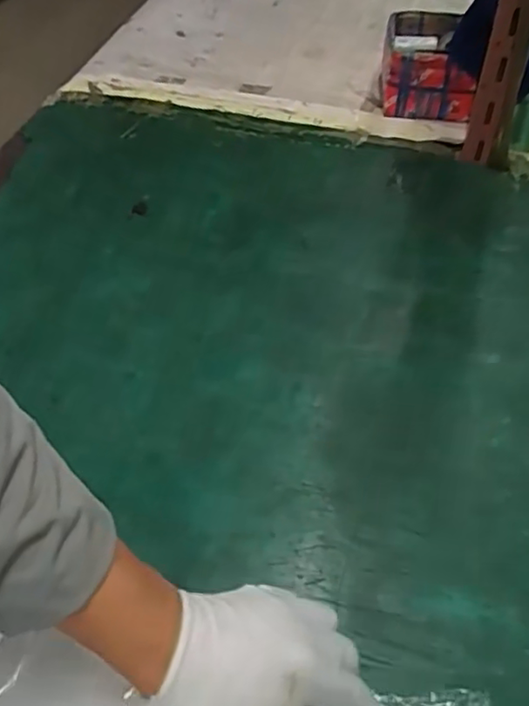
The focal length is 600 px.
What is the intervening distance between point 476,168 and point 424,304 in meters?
0.210

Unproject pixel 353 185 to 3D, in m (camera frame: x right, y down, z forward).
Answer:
(0.105, -0.198, 0.711)

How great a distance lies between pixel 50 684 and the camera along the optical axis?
1.318ft

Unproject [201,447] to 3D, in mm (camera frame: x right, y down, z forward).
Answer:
(-54, 81, 521)

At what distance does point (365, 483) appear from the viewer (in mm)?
493

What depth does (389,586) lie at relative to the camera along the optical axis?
43.7 centimetres

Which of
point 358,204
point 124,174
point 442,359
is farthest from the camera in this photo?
point 124,174

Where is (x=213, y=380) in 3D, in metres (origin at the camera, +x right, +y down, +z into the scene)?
(-0.047, 0.025, 0.562)

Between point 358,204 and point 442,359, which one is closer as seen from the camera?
point 442,359

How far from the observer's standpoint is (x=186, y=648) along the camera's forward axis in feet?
1.075

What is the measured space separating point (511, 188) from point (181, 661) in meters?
0.601

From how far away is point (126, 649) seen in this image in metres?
0.309

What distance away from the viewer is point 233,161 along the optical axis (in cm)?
77.0

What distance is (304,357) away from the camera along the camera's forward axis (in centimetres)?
57.1

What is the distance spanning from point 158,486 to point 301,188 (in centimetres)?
39.7

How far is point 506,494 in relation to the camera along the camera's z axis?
0.475m

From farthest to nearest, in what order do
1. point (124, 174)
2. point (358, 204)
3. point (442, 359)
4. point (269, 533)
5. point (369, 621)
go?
point (124, 174) → point (358, 204) → point (442, 359) → point (269, 533) → point (369, 621)

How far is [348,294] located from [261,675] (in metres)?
0.382

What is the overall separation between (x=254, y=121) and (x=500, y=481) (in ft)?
1.847

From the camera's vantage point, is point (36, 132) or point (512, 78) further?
point (36, 132)

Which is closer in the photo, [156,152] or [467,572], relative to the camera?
[467,572]

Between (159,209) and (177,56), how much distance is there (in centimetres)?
33.8

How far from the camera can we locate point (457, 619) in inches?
16.44
